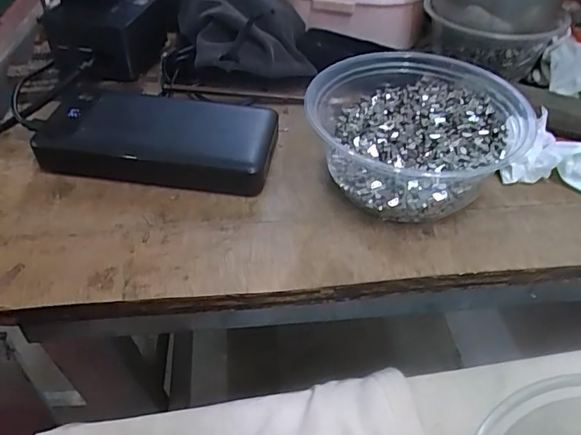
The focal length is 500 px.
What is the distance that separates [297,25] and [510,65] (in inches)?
7.29

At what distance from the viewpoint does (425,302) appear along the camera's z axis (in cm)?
33.3

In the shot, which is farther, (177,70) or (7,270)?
(177,70)

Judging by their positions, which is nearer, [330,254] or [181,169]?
[330,254]

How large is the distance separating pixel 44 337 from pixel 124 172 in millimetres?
117

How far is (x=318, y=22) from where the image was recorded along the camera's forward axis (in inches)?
18.04

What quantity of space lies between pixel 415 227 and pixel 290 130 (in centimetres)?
13.5

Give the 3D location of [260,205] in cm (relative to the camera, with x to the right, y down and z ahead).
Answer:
(-1.9, -0.8, 32.4)

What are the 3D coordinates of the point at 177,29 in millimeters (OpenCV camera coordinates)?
(-105, -176, 470)

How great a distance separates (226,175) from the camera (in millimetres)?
323

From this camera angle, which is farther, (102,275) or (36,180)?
(36,180)

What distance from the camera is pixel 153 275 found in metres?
0.282

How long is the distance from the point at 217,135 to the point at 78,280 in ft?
0.411

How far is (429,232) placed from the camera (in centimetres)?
30.9

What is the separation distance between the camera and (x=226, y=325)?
1.081ft

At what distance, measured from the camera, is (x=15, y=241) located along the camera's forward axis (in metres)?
0.297

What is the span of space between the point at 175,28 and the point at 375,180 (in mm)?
273

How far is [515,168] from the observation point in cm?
33.7

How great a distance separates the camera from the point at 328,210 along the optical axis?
32.5 centimetres

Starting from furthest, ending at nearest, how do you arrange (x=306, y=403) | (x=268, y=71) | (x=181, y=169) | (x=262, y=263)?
1. (x=268, y=71)
2. (x=181, y=169)
3. (x=262, y=263)
4. (x=306, y=403)

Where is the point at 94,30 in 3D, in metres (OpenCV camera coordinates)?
(-0.151, -0.144, 0.388)

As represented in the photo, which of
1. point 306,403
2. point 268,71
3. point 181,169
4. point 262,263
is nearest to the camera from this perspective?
point 306,403

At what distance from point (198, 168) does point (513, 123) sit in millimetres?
198
